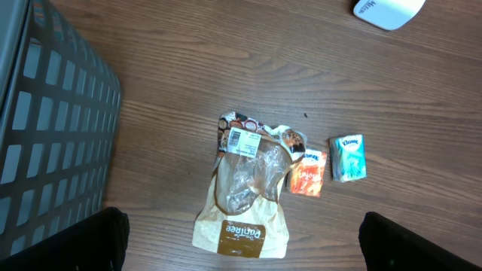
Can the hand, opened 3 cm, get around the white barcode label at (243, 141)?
no
